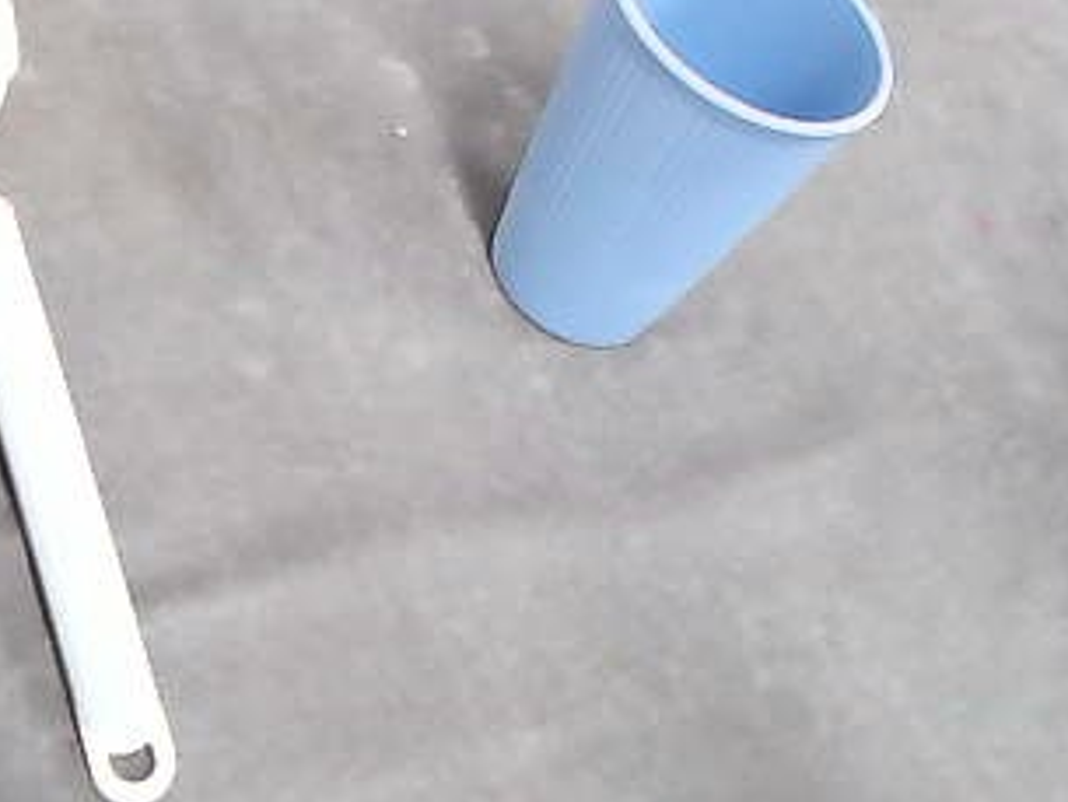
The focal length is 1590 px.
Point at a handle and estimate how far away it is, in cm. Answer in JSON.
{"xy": [68, 537], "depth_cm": 37.0}
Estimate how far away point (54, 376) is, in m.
0.389
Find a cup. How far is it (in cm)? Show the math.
Position in the image: (646, 145)
Edge pixels: (553, 84), (795, 186)
Size in pixels = sqrt((795 - 553)^2 + (186 - 84)^2) = 263 px
Actual size ≈ 7.0 cm
Depth = focal length * actual size / size in pixels = 1590 * 7.0 / 263 = 42.3 cm
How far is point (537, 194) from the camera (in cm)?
45.2
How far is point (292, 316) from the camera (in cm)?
45.3
